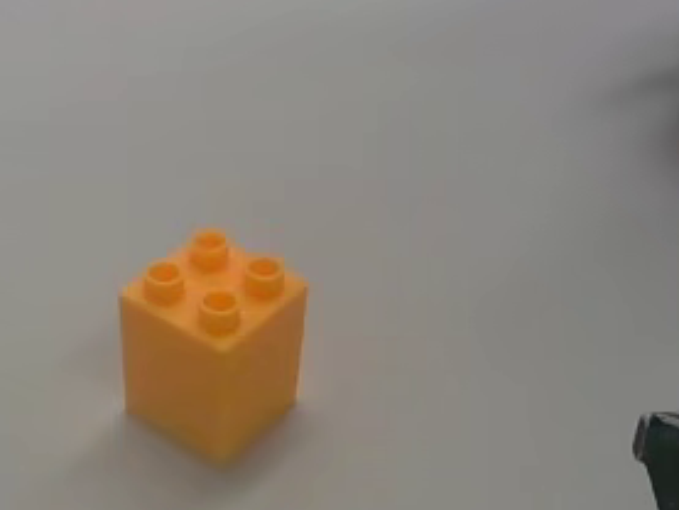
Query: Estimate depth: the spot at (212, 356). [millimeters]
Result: Measured from the camera, the spot at (212, 356) is 199 mm away.
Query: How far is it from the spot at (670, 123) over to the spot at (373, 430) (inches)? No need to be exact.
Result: A string stretched from the spot at (670, 123) to the spot at (373, 430) would measure 8 in.
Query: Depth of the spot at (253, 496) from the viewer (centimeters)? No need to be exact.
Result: The spot at (253, 496) appears at a camera distance of 21 cm.
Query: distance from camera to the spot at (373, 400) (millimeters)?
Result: Measured from the camera, the spot at (373, 400) is 236 mm away.
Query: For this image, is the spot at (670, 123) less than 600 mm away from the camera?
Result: Yes
